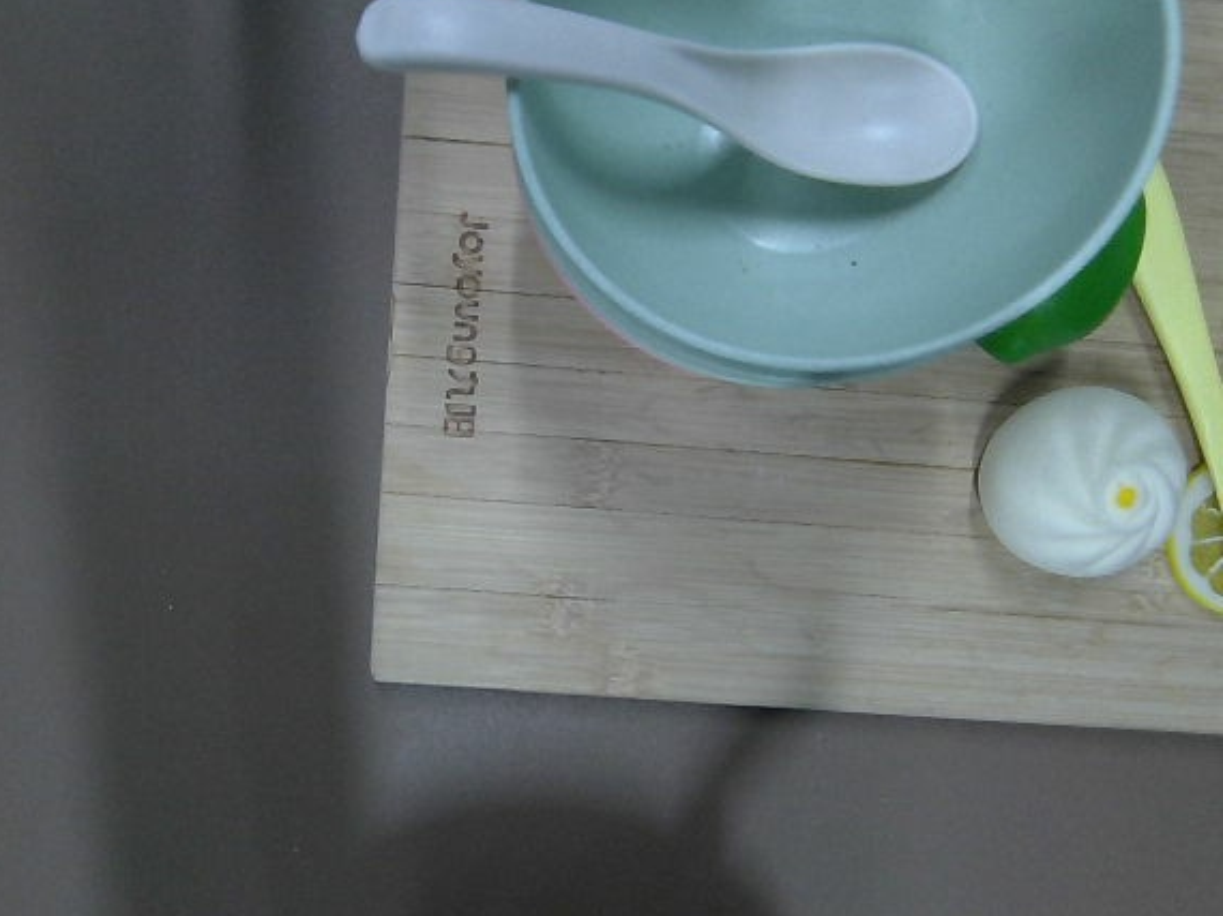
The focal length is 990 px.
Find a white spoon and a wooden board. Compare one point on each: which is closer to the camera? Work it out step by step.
White spoon: at (844, 112), depth ≈ 24.5 cm
Wooden board: at (644, 530), depth ≈ 32.5 cm
Depths: 24.5 < 32.5
Closer: white spoon
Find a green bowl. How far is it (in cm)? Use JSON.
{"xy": [739, 269], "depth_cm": 25.5}
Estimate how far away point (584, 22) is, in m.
0.22
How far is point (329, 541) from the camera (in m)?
0.33
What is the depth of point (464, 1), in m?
0.21
